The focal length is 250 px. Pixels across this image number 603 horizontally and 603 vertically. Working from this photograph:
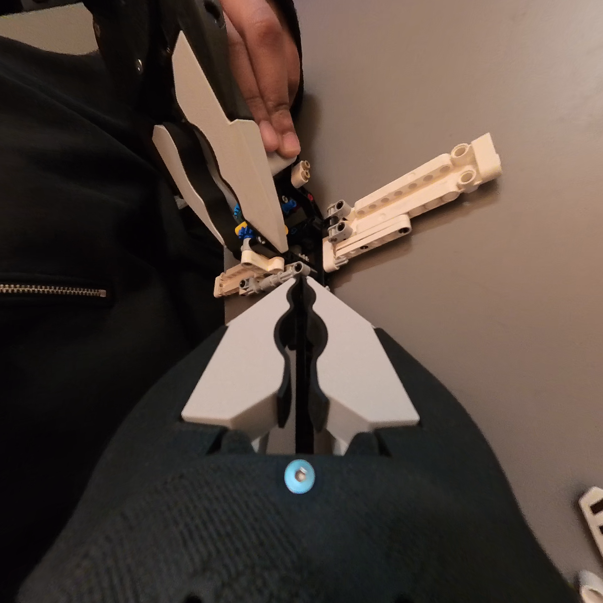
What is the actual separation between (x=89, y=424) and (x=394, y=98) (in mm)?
315

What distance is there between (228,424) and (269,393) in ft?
0.042

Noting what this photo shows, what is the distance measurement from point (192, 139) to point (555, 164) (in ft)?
0.593

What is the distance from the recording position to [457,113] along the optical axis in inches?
5.20

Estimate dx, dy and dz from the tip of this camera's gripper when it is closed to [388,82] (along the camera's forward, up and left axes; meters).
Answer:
(0.005, 0.122, -0.054)

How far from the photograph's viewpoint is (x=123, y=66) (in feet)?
0.449

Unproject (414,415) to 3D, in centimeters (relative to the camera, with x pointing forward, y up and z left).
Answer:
(6.5, -2.9, -2.9)

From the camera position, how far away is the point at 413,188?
135 millimetres

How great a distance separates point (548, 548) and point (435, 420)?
0.338ft

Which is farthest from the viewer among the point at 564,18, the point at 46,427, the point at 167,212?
the point at 167,212

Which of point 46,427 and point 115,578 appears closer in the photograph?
point 115,578

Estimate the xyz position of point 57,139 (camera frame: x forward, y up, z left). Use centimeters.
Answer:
(21.9, 14.0, 21.1)

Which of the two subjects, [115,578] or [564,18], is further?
[564,18]

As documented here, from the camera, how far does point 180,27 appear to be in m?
0.107

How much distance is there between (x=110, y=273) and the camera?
0.221 metres

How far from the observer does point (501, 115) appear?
0.393 ft

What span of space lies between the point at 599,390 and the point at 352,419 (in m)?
0.103

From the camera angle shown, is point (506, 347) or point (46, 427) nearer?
point (506, 347)

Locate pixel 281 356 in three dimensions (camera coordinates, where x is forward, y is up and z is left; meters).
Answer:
(0.082, -0.018, 0.006)

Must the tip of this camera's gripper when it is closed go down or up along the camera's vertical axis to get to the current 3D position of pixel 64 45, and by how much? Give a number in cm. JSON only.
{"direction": "up", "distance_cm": 58.2}

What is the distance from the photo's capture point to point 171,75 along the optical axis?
5.28 inches

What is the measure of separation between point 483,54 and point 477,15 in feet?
0.073

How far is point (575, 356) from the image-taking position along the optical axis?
0.100 meters

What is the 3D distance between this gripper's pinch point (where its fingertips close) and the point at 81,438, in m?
0.209

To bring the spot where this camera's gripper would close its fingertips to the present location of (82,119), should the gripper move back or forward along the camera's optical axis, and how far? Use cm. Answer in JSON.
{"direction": "forward", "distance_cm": 8.5}

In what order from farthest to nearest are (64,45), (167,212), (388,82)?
(64,45), (167,212), (388,82)

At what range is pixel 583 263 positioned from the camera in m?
0.100
